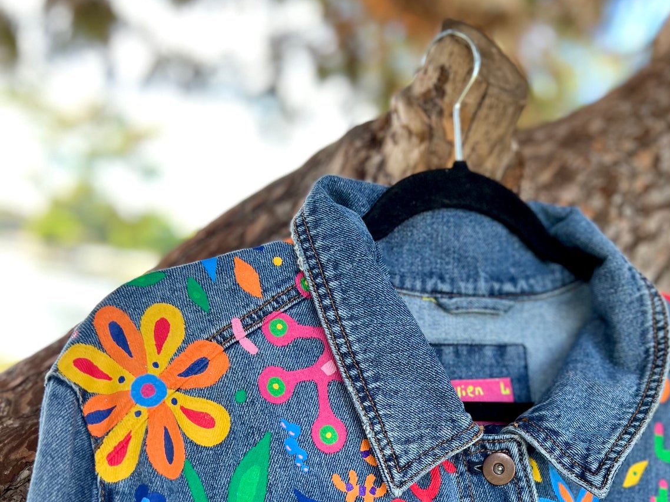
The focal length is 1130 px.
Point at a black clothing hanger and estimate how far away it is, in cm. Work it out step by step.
Pixel: (472, 199)
Endpoints: (417, 172), (594, 267)
Span in the image = √((594 − 417)² + (267 − 172)²) = 201 px
True span ≈ 12.3 cm
Depth = focal length × true span ÷ span in the image = 1130 × 12.3 ÷ 201 = 69.1 cm
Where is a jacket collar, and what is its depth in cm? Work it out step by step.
Pixel: (422, 382)
Endpoints: (313, 298), (653, 406)
Span in the image = √((653 − 313)² + (406 − 298)²) = 357 px
True span ≈ 19.3 cm
Depth = focal length × true span ÷ span in the image = 1130 × 19.3 ÷ 357 = 61.1 cm
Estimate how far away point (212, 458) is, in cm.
56.9
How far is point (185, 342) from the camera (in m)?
0.586
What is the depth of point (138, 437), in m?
0.559
